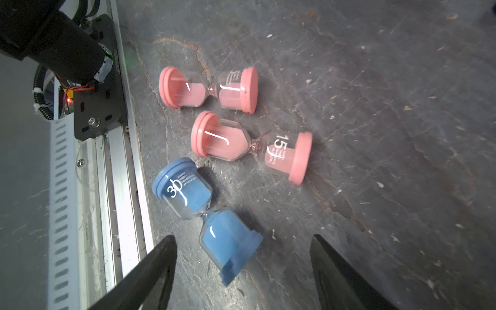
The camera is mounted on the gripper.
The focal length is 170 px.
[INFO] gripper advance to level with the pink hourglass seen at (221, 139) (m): 0.083
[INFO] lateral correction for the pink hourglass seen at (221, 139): left
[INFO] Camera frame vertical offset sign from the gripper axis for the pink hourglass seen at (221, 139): up
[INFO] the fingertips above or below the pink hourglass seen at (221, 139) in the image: below
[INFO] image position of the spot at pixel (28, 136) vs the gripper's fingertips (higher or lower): higher
